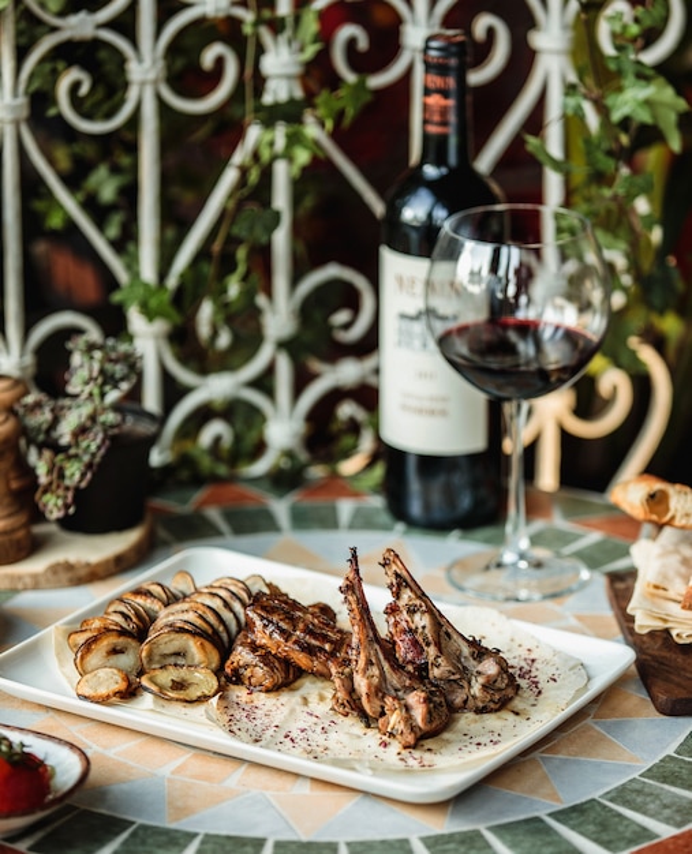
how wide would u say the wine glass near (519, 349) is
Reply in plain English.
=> The width of the wine glass near (519, 349) is 9.0 centimeters.
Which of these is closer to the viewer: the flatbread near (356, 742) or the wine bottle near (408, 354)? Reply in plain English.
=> Out of the flatbread near (356, 742) and the wine bottle near (408, 354), closest to the camera is the flatbread.
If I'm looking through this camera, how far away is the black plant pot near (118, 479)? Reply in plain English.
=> In camera coordinates, the black plant pot near (118, 479) has a depth of 130.8 centimeters.
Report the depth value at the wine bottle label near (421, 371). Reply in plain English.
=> In camera coordinates, the wine bottle label near (421, 371) has a depth of 130.4 centimeters.
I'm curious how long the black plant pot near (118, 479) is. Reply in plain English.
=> Lengthwise, the black plant pot near (118, 479) comes in at around 8.0 centimeters.
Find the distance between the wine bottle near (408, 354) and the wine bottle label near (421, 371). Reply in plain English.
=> A straight line from the wine bottle near (408, 354) to the wine bottle label near (421, 371) would be 1.3 centimeters long.
